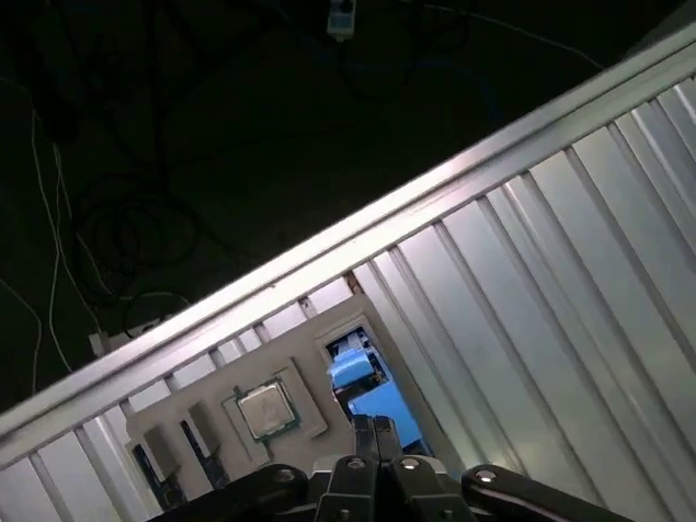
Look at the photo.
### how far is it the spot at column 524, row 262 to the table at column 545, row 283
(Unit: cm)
2.3 centimetres.

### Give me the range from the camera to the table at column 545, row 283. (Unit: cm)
33.5 centimetres.

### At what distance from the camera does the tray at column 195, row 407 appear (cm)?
31.1 centimetres.

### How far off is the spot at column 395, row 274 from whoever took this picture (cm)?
33.5 centimetres.

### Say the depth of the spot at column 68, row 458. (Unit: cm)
32.6 centimetres.

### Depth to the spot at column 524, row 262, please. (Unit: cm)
33.6 centimetres.

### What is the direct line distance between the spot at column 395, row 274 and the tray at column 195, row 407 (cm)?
17.7 centimetres.

